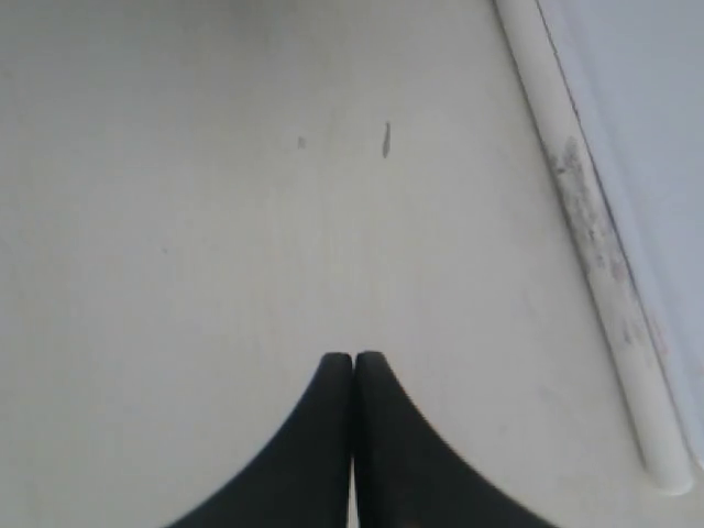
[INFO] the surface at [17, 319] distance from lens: 0.19 meters
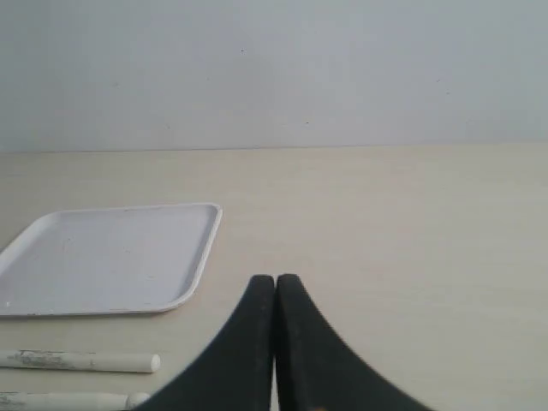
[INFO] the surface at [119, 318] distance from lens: 0.40 meters
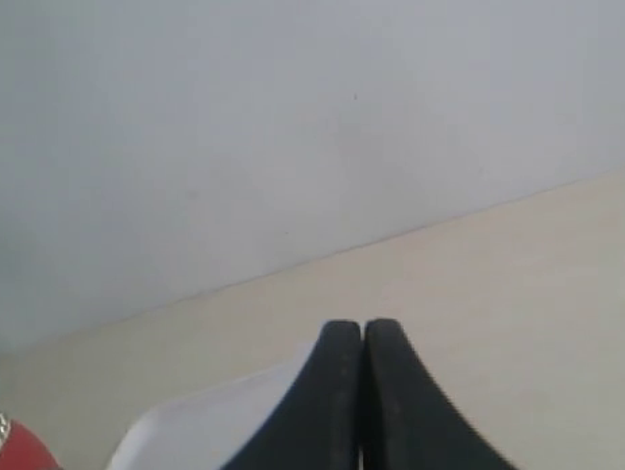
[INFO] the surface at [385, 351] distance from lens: 0.10 meters
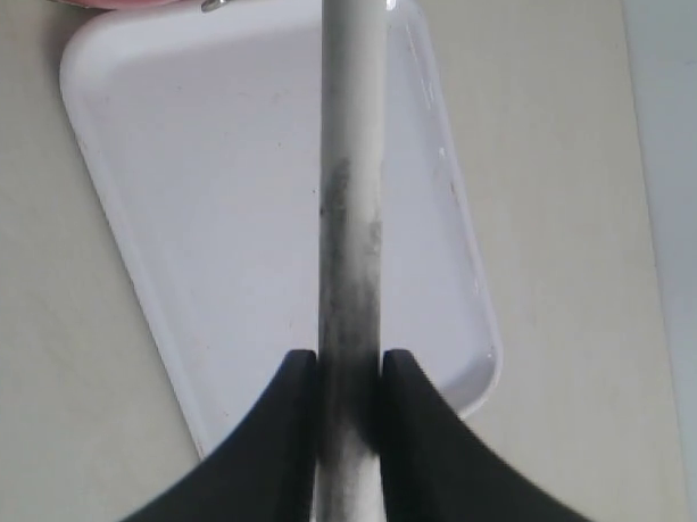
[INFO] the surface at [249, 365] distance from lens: 0.29 meters
